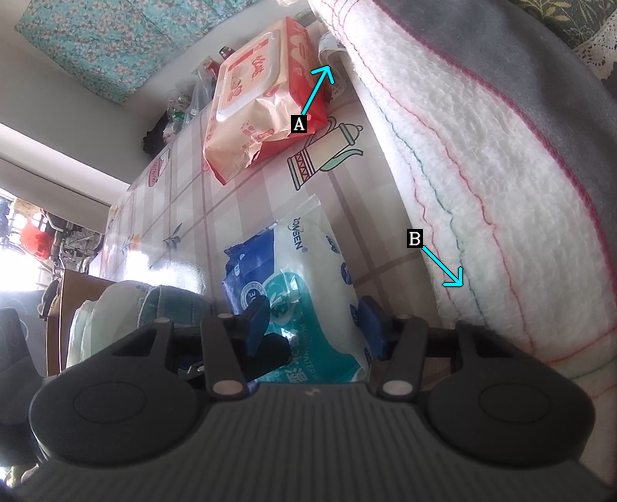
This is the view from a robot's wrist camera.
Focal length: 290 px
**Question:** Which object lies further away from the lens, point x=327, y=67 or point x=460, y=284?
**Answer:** point x=327, y=67

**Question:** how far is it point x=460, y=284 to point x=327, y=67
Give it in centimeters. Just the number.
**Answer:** 21

